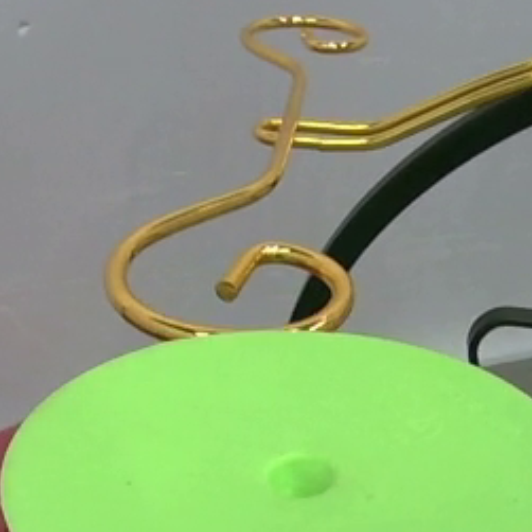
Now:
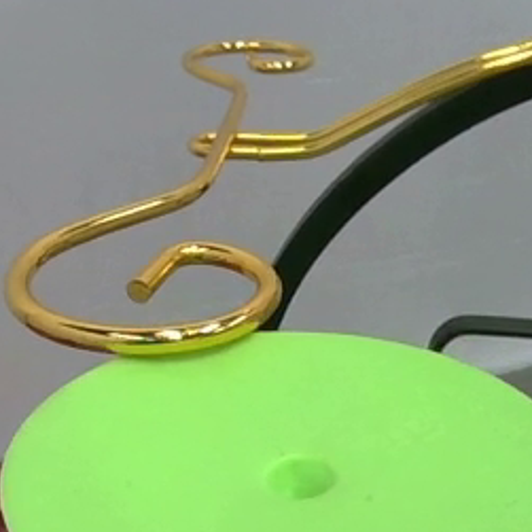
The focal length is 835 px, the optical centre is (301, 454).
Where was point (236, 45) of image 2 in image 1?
[292, 20]
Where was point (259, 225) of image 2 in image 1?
[301, 200]
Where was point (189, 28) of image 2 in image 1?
[245, 2]
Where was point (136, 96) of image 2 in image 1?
[190, 67]
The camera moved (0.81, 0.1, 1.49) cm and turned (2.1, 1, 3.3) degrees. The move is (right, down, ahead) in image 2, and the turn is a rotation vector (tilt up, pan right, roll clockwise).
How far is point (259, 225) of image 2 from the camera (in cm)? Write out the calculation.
In image 1: (301, 200)
Lens distortion: small
Without the rotation = (301, 200) rotated by (-2.1, -1, -3.3) degrees = (273, 234)
Disparity in x = 273 - 259 = 14 px
Pixels from centre = 273 - 301 = -28 px
Depth = (focal length × move right - pixels from centre × move ahead) / disparity = (835 × 0.81 - (-28) × 1.49) / 14 = (676.35 - (-41.72)) / 14 = 718.07 / 14 = 51.3 cm
